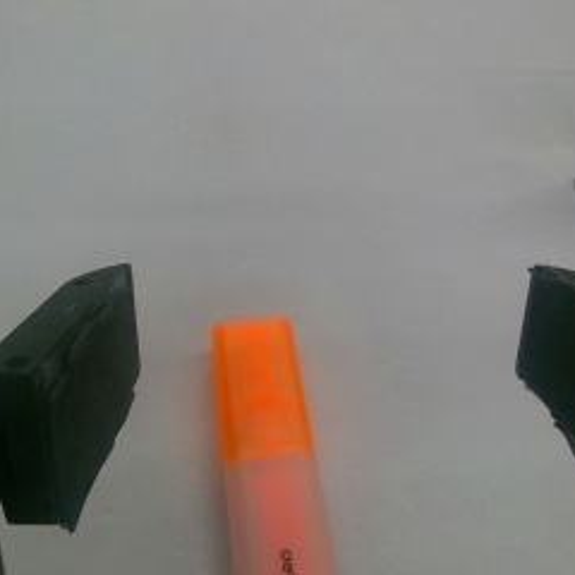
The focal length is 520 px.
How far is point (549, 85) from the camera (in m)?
0.263
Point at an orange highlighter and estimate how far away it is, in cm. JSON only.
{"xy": [281, 535], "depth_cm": 12.3}
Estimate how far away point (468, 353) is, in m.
0.173
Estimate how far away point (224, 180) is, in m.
0.200
